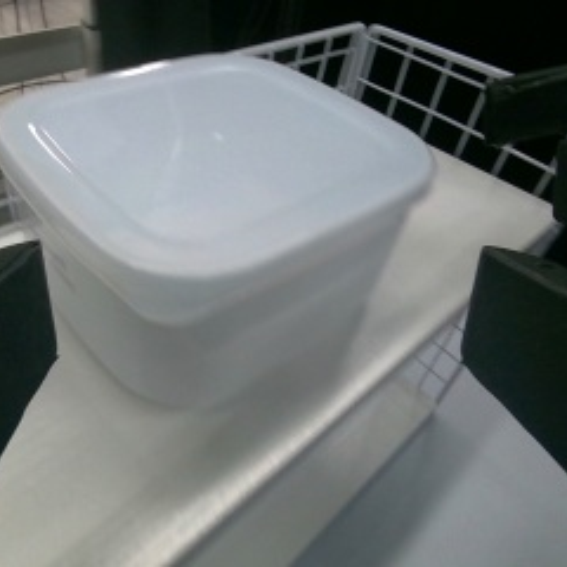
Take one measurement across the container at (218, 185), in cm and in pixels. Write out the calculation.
True span ≈ 12.7 cm
Edge pixels: (177, 60), (292, 358)
Apparent span = √((292 - 177)² + (358 - 60)²) = 319 px
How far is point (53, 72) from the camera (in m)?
1.627
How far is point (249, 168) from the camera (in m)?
0.160
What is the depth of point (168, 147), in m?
0.164
